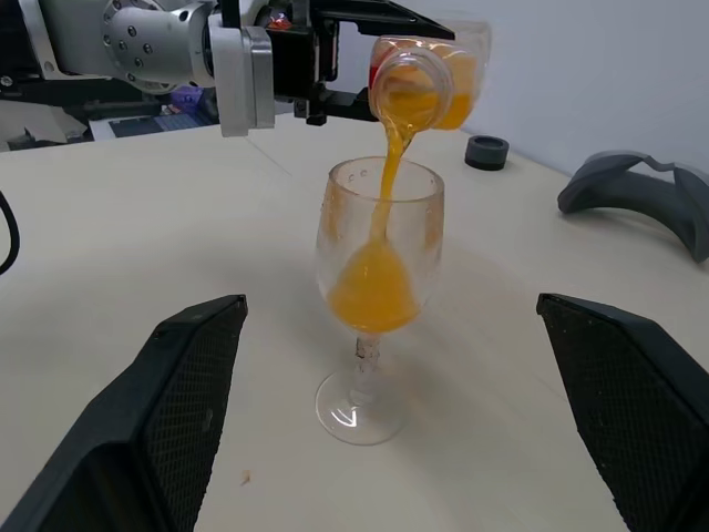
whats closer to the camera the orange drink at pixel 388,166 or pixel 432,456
orange drink at pixel 388,166

